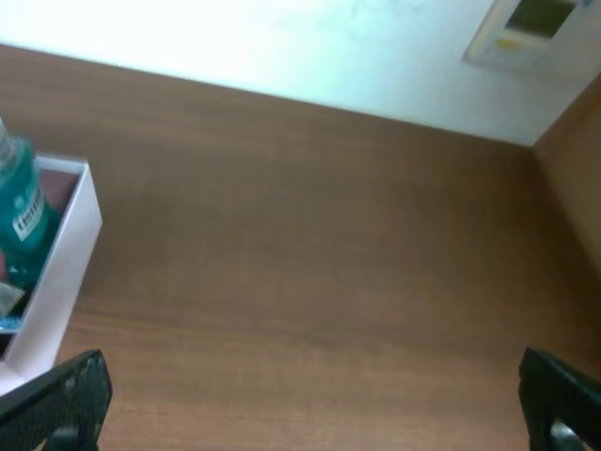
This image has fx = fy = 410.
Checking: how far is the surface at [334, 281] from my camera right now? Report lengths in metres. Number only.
0.478
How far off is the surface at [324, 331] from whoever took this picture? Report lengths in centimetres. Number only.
43.8
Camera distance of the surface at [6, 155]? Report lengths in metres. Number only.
0.298
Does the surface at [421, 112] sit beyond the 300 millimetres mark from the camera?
Yes
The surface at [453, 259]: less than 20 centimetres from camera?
No
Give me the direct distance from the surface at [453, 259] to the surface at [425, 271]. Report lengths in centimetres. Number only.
5.3
